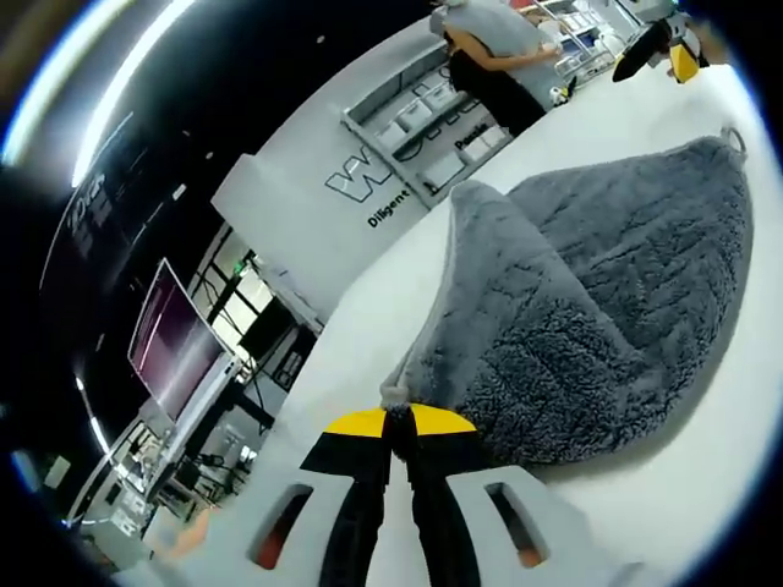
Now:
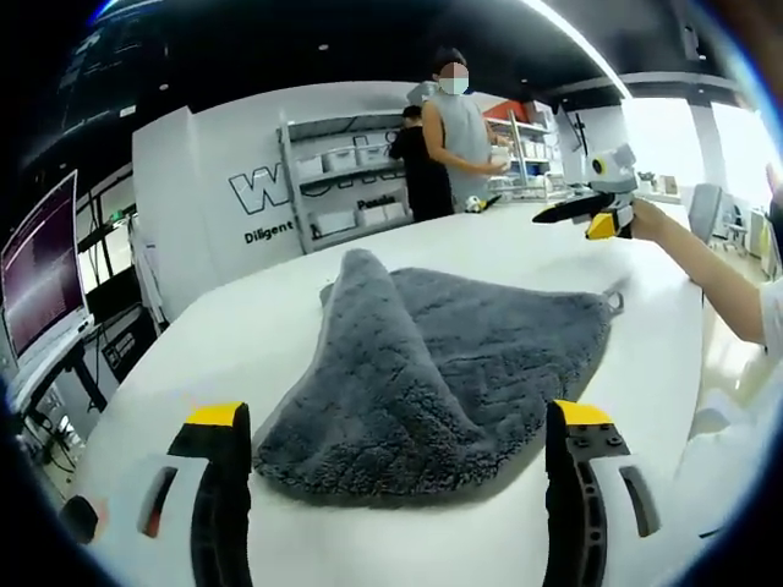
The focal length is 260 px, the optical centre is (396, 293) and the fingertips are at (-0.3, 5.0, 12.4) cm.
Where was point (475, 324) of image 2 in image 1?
[609, 212]
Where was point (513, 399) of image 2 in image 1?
[677, 299]
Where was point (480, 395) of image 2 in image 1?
[637, 302]
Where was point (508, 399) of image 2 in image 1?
[671, 300]
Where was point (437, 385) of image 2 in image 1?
[583, 303]
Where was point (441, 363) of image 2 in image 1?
[584, 272]
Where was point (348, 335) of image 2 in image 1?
[473, 271]
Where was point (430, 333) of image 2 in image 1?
[564, 239]
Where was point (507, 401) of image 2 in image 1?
[670, 304]
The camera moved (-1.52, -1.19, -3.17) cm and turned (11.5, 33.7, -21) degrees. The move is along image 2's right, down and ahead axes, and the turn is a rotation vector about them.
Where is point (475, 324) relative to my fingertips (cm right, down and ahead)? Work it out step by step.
Same point in image 1: (609, 212)
Lens distortion: too large to triangulate
Estimated depth ≈ 22.9 cm
Right of the camera ≈ 7.2 cm
Down from the camera ≈ 2.9 cm
Offset = (right, down, depth) - fingertips = (7.2, 2.9, 22.9) - (-0.3, 5.0, 12.4) = (7.5, -2.1, 10.5) cm
Between the fingers? no
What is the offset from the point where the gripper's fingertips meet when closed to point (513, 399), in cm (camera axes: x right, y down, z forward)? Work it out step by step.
Same point in image 1: (677, 299)
Lens distortion: too large to triangulate
Estimated depth ≈ 13.1 cm
Right of the camera ≈ 6.8 cm
Down from the camera ≈ 6.1 cm
Offset = (right, down, depth) - fingertips = (6.8, 6.1, 13.1) - (-0.3, 5.0, 12.4) = (7.1, 1.1, 0.7) cm
Between the fingers? no
